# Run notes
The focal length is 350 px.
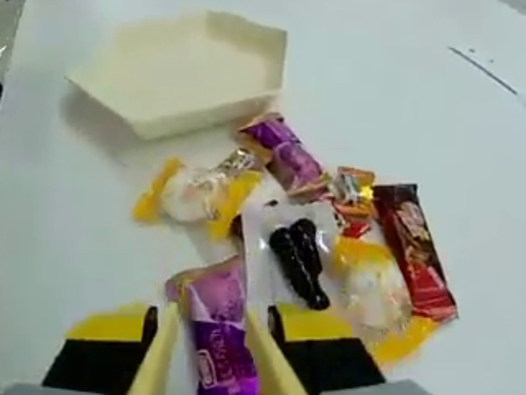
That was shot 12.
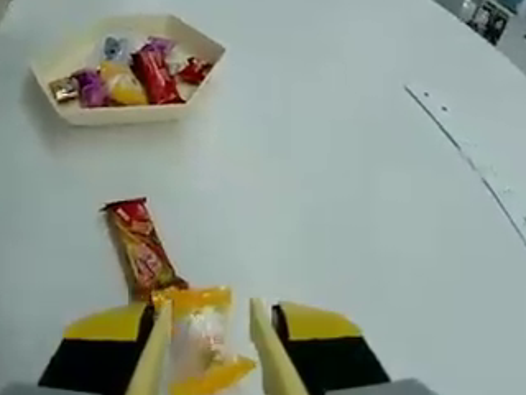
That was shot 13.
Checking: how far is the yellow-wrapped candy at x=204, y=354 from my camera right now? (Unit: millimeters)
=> 184
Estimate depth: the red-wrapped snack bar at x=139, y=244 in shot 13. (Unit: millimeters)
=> 221
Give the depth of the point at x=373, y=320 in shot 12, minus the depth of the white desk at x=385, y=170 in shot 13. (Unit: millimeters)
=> -181
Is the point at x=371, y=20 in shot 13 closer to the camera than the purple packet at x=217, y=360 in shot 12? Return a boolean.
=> False
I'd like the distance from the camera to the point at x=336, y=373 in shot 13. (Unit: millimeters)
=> 77
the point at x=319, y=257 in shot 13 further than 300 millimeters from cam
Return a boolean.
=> False
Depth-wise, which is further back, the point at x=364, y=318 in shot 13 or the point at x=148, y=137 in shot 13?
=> point at x=148, y=137 in shot 13
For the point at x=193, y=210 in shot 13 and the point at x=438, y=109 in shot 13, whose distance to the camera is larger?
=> point at x=438, y=109 in shot 13
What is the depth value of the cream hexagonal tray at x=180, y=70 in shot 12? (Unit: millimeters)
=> 324
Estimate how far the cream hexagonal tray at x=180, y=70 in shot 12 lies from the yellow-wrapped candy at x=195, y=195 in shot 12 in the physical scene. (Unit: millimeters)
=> 180
